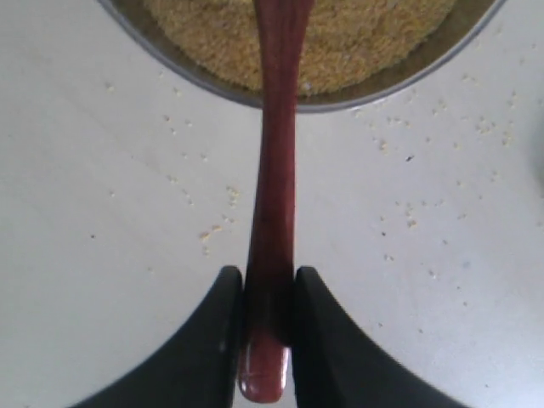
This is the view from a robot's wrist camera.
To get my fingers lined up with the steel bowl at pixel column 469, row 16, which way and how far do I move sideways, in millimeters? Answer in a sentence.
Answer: To line the gripper up with the steel bowl at pixel column 469, row 16, it needs to move 63 mm right.
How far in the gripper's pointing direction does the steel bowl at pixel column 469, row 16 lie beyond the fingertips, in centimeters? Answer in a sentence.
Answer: Ignoring sideways offset, the steel bowl at pixel column 469, row 16 is ahead of the fingertips along the gripper's axis by 4.0 cm.
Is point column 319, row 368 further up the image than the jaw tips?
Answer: No.
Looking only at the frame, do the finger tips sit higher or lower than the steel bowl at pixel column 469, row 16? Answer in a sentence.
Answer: In the frame, the finger tips appear lower than the steel bowl at pixel column 469, row 16.
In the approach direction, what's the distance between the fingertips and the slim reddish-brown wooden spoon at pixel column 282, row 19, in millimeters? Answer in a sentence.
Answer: Moving straight along its axis, the tool tip reaches the level of the slim reddish-brown wooden spoon at pixel column 282, row 19 after 10 mm.
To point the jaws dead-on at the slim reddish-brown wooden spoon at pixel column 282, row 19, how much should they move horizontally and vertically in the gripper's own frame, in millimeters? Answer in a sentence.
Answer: To line the gripper up with the slim reddish-brown wooden spoon at pixel column 282, row 19 in its own frame, it should move 4 mm right and 74 mm up.
